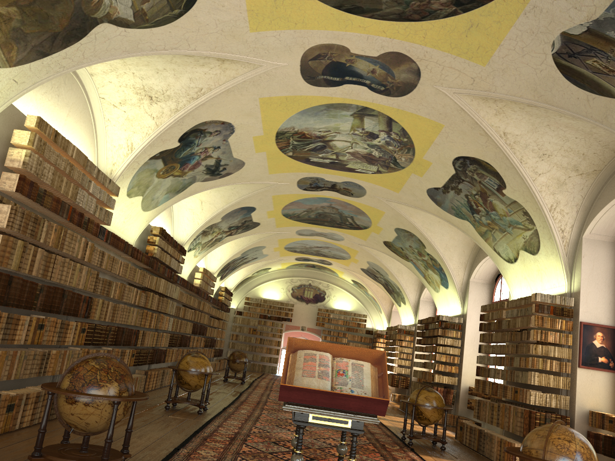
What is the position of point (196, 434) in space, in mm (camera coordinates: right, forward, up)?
(-2072, 9904, -3606)

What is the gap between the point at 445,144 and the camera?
12.8m

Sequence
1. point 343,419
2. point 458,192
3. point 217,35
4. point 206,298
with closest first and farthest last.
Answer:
point 343,419
point 217,35
point 458,192
point 206,298

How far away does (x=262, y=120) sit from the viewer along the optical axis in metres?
13.2

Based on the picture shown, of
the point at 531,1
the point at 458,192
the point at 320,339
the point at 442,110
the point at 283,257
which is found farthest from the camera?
the point at 320,339

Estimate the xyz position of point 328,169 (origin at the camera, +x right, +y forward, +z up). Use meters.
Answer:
(0.66, 16.84, 2.26)

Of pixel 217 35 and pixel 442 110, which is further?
pixel 442 110

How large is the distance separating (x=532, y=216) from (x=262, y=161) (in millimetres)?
7693

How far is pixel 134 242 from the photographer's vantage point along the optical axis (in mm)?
15363

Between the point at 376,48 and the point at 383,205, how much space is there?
9.45 m

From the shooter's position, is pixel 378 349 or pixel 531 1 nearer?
pixel 531 1

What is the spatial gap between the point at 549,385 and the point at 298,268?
26907 millimetres

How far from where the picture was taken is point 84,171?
34.0 feet

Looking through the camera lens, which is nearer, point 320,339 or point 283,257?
point 283,257

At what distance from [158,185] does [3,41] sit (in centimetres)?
724

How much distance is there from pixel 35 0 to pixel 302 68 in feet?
17.1

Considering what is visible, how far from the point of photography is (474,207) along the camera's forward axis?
48.4ft

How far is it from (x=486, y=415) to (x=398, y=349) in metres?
13.3

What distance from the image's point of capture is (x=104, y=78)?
10.9 metres

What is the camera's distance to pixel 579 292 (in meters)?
11.9

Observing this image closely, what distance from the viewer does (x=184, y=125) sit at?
12205 mm

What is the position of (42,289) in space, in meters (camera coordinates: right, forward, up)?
(-4.57, 9.19, -0.83)

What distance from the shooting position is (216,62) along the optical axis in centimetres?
1046
